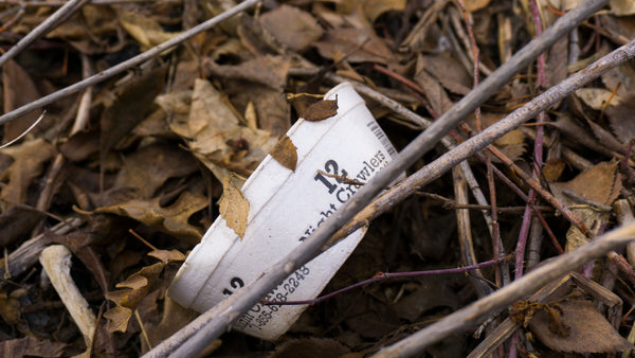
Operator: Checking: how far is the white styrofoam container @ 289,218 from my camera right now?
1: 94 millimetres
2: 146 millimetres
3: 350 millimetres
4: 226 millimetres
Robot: 4
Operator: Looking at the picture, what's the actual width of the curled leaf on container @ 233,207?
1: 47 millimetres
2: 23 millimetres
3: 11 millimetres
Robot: 3
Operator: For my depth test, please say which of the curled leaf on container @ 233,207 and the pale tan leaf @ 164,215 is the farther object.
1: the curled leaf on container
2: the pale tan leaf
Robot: 2
